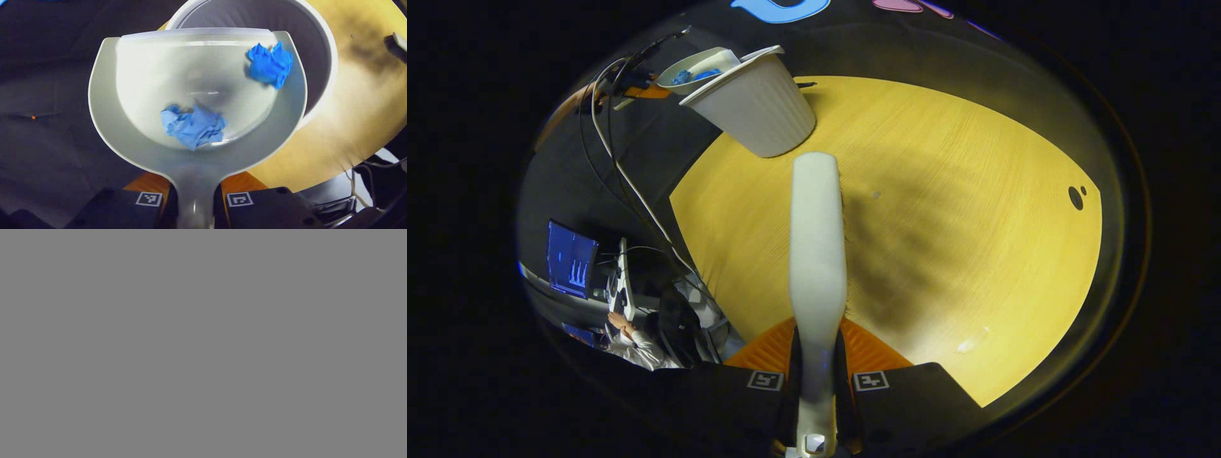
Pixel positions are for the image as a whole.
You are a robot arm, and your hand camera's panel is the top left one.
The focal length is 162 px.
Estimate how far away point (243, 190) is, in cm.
8.2
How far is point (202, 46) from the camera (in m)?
0.145
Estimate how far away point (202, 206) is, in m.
0.083
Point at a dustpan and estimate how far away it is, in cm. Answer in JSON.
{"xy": [195, 92], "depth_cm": 14.8}
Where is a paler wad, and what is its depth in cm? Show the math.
Pixel: (193, 126)
Edges: (163, 127), (225, 127)
Size in the image = 225 − 163 = 62 px
True size ≈ 5.4 cm
Distance from the camera = focal length × true size / size in the image = 162 × 5.4 / 62 = 14.1 cm
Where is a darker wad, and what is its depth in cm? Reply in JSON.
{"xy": [270, 65], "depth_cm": 12.9}
